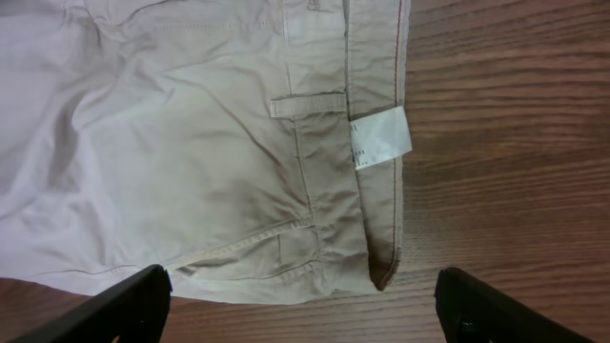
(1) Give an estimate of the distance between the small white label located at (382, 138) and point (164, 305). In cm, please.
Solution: approximately 18.4 cm
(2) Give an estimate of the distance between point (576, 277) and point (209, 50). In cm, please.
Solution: approximately 33.5 cm
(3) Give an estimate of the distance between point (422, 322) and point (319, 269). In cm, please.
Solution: approximately 11.3 cm
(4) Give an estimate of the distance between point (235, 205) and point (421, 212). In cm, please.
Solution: approximately 15.4 cm
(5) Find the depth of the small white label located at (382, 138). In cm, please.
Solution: approximately 23.2 cm
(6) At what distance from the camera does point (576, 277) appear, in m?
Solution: approximately 0.241 m
